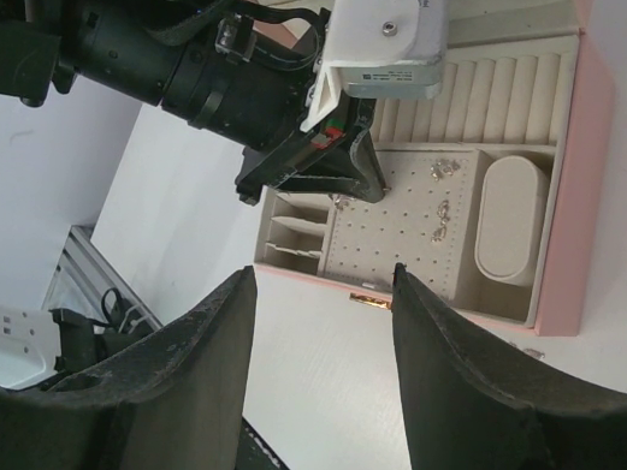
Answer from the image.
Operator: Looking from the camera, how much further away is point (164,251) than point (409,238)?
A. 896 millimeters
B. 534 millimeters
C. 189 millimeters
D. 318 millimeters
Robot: D
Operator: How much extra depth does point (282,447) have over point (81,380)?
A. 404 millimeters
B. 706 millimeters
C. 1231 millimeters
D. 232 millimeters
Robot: A
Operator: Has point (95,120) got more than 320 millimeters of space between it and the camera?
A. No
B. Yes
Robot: B
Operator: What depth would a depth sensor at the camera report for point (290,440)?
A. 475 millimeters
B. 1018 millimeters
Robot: A
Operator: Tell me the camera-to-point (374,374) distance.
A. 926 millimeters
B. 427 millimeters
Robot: B
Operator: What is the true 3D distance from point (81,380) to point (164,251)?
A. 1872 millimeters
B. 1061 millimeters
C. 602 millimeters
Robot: C
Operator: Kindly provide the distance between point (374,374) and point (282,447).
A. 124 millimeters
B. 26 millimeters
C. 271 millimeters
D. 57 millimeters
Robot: A
